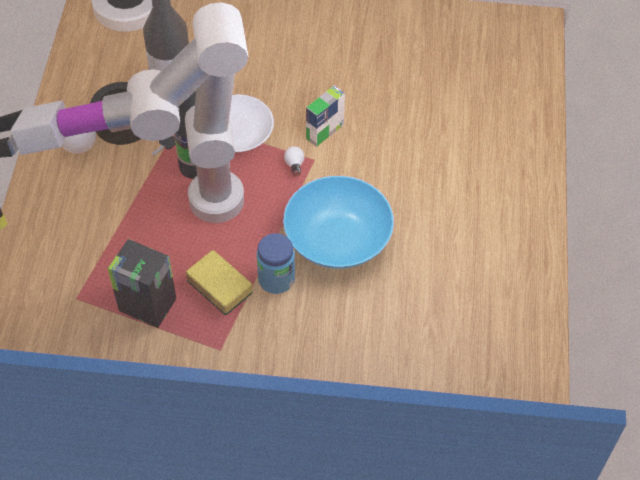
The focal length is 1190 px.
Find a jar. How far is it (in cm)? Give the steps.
Position in the image: (276, 263)
Endpoints: (257, 263), (294, 263)
Apparent span = 294 - 257 = 37 px
True span ≈ 5.9 cm
Depth = focal length · true span / apparent span = 1190 · 5.9 / 37 = 189.8 cm
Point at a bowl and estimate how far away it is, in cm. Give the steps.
Position in the image: (338, 221)
Endpoints: (284, 222), (393, 222)
Apparent span = 393 - 284 = 109 px
True span ≈ 18.3 cm
Depth = focal length · true span / apparent span = 1190 · 18.3 / 109 = 199.8 cm
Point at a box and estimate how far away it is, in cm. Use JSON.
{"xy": [142, 283], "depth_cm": 181.5}
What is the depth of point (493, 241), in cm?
202.3
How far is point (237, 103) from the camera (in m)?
2.17
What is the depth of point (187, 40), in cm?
204.6
